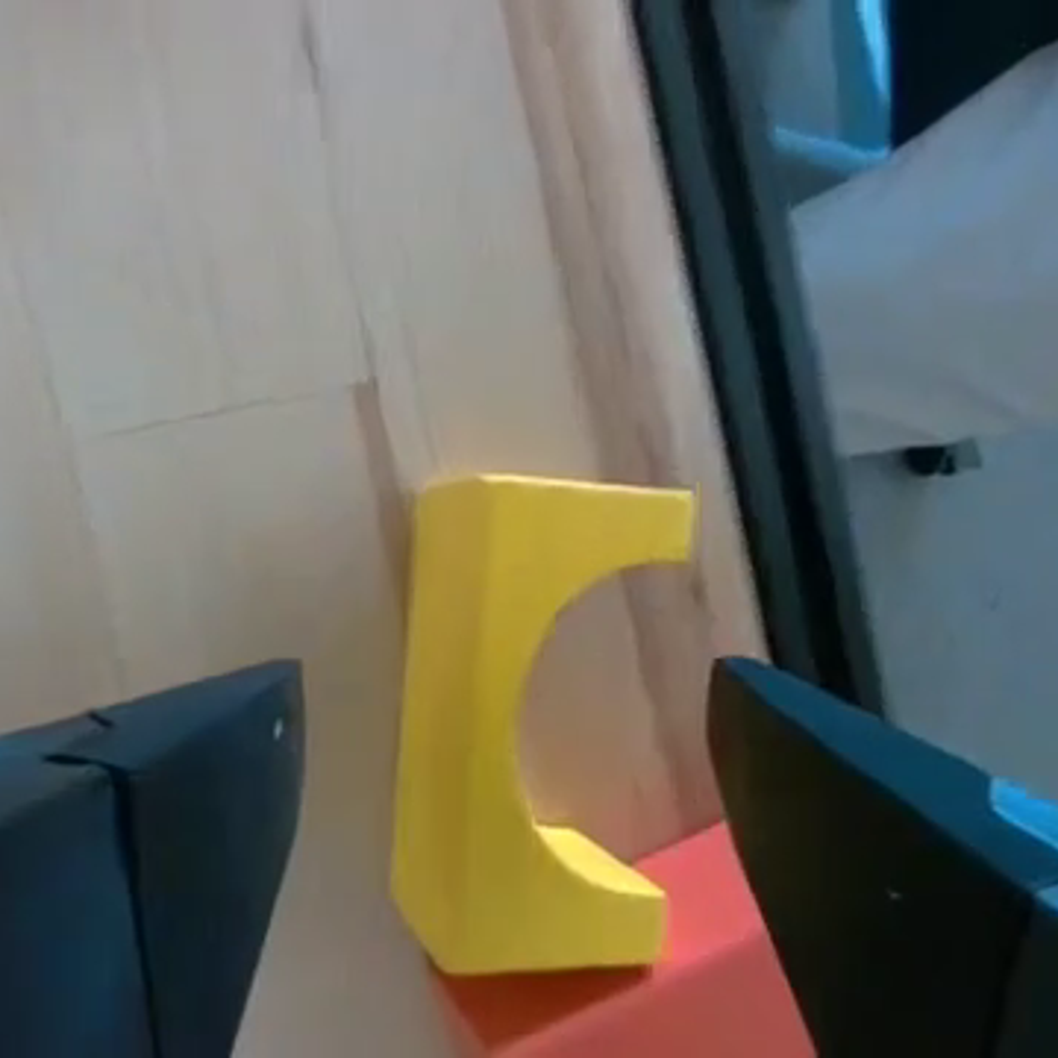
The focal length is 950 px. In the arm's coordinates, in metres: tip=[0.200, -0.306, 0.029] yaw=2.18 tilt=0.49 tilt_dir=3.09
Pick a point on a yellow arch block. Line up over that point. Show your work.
Yellow arch block: pixel (489, 709)
Spot straight below the gripper: (492, 697)
Error right in the picture ≈ -0.001 m
Error up in the picture ≈ -0.002 m
Picture right, in the arm's axes = (cos(yaw), sin(yaw)) = (cos(2.18), sin(2.18)) = (-0.572, 0.820)
Picture up, in the arm's axes = (-sin(yaw), cos(yaw)) = (-0.820, -0.572)
Move = error right · picture right + error up · picture up = -0.001 · (-0.572, 0.820) + (-0.002) · (-0.820, -0.572) = (0.002, 0.000) m
Goal = tip + move = (0.200, -0.306) + (0.002, 0.000) = (0.202, -0.306) m
Distance to move = √(0.002² + 0.000²) = 0.002 m
Lined up already (within 0.02 m)? 0.002 < 0.02, so yes
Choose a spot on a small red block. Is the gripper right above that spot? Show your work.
Small red block: pixel (680, 915)
Spot straight below the gripper: (492, 697)
Error right in the picture ≈ 0.032 m
Error up in the picture ≈ -0.033 m
Picture right, in the arm's axes = (cos(yaw), sin(yaw)) = (cos(2.18), sin(2.18)) = (-0.572, 0.820)
Picture up, in the arm's axes = (-sin(yaw), cos(yaw)) = (-0.820, -0.572)
Move = error right · picture right + error up · picture up = 0.032 · (-0.572, 0.820) + (-0.033) · (-0.820, -0.572) = (0.009, 0.045) m
Goal = tip + move = (0.200, -0.306) + (0.009, 0.045) = (0.209, -0.261) m
Distance to move = √(0.009² + 0.045²) = 0.046 m
Lined up (within 0.02 m)? 0.046 ≥ 0.02, so no
